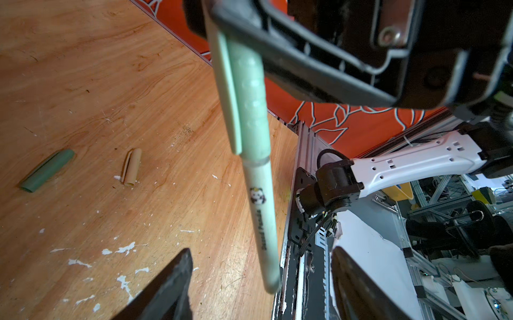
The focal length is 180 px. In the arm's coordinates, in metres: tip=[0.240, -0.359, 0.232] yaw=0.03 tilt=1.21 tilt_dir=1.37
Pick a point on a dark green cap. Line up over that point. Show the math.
Dark green cap: pixel (47, 171)
Where the gripper would land: (259, 257)
Offset right in the picture ≈ -0.178 m
Offset up in the picture ≈ 0.104 m
Picture right, in the arm's axes = (cos(yaw), sin(yaw)) = (cos(0.03), sin(0.03)) = (1.000, 0.030)
Picture up, in the arm's axes = (-sin(yaw), cos(yaw)) = (-0.030, 1.000)
Move = offset right · picture right + offset up · picture up = -0.178 · (1.000, 0.030) + 0.104 · (-0.030, 1.000) = (-0.181, 0.099) m
Target = tip + move = (0.240, -0.359) + (-0.181, 0.099) = (0.059, -0.260) m
Distance to move = √((-0.181)² + 0.099²) = 0.206 m
Already lined up (within 0.02 m)? 0.206 ≥ 0.02, so no
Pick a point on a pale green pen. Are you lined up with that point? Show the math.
Pale green pen: pixel (258, 199)
Where the gripper would land: (259, 257)
Offset right in the picture ≈ -0.019 m
Offset up in the picture ≈ 0.014 m
Picture right, in the arm's axes = (cos(yaw), sin(yaw)) = (cos(0.03), sin(0.03)) = (1.000, 0.030)
Picture up, in the arm's axes = (-sin(yaw), cos(yaw)) = (-0.030, 1.000)
Move = offset right · picture right + offset up · picture up = -0.019 · (1.000, 0.030) + 0.014 · (-0.030, 1.000) = (-0.019, 0.013) m
Target = tip + move = (0.240, -0.359) + (-0.019, 0.013) = (0.221, -0.346) m
Distance to move = √((-0.019)² + 0.013²) = 0.023 m
Lined up (within 0.02 m)? 0.023 ≥ 0.02, so no
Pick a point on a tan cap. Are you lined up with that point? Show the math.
Tan cap: pixel (132, 167)
Where the gripper would land: (259, 257)
Offset right in the picture ≈ -0.101 m
Offset up in the picture ≈ 0.137 m
Picture right, in the arm's axes = (cos(yaw), sin(yaw)) = (cos(0.03), sin(0.03)) = (1.000, 0.030)
Picture up, in the arm's axes = (-sin(yaw), cos(yaw)) = (-0.030, 1.000)
Move = offset right · picture right + offset up · picture up = -0.101 · (1.000, 0.030) + 0.137 · (-0.030, 1.000) = (-0.105, 0.134) m
Target = tip + move = (0.240, -0.359) + (-0.105, 0.134) = (0.135, -0.225) m
Distance to move = √((-0.105)² + 0.134²) = 0.170 m
Lined up (within 0.02 m)? 0.170 ≥ 0.02, so no
